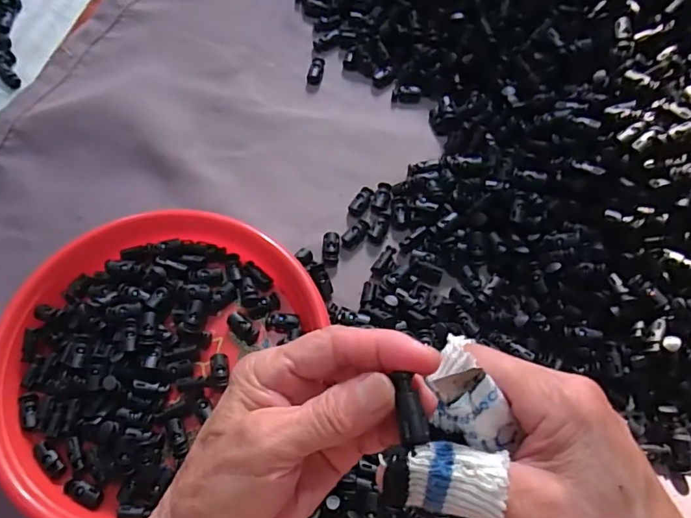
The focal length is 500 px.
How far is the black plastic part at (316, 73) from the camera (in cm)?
50.8
